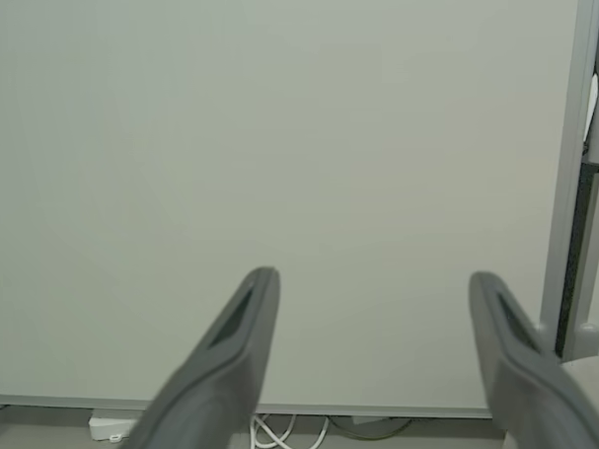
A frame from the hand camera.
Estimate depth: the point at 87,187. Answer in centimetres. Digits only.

76

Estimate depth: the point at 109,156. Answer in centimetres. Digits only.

74

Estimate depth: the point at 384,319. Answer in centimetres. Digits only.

73

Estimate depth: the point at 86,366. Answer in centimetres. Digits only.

86

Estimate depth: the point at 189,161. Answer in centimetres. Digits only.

72

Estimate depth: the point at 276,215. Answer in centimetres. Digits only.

71

